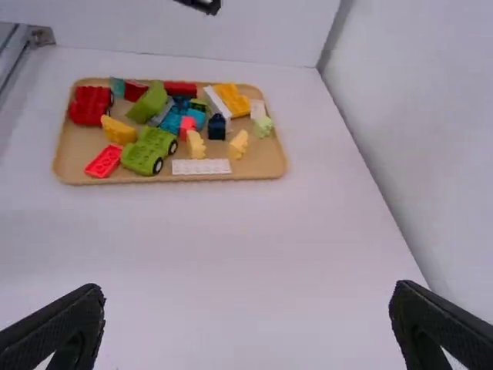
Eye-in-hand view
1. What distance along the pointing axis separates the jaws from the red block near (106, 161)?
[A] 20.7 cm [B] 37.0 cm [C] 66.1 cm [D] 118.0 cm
[B]
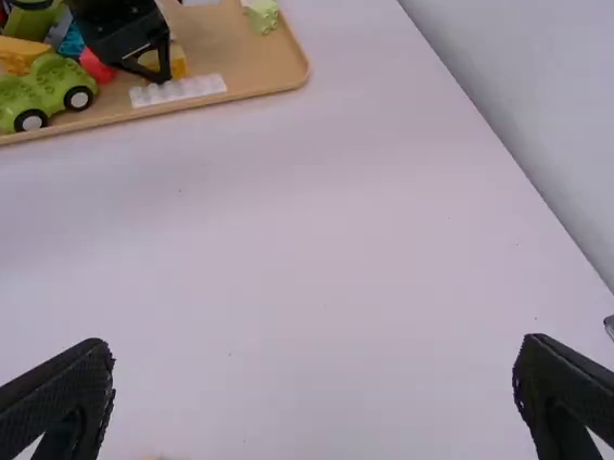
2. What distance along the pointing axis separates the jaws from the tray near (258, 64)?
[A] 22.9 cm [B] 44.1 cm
[B]
